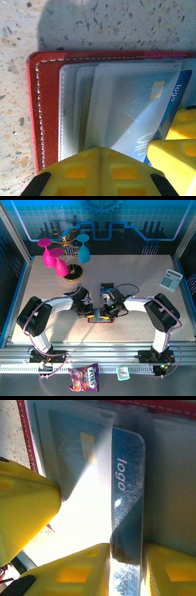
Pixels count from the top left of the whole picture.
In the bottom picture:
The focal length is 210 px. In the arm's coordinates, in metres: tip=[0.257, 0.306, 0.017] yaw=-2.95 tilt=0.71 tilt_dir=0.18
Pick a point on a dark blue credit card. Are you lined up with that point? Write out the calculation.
Dark blue credit card: at (128, 468)
Where the gripper would land if lowered straight down: (126, 553)
Error right in the picture ≈ 0.003 m
Error up in the picture ≈ 0.043 m
Picture right, in the arm's axes = (cos(yaw), sin(yaw)) = (cos(-2.95), sin(-2.95)) = (-0.982, -0.190)
Picture up, in the arm's axes = (-sin(yaw), cos(yaw)) = (0.190, -0.982)
Move = error right × picture right + error up × picture up = 0.003 × (-0.982, -0.190) + 0.043 × (0.190, -0.982) = (0.005, -0.043) m
Target = tip + move = (0.257, 0.306) + (0.005, -0.043) = (0.262, 0.263) m
Distance to move = √(0.005² + (-0.043)²) = 0.043 m
Lined up (within 0.02 m)? 0.043 ≥ 0.02, so no
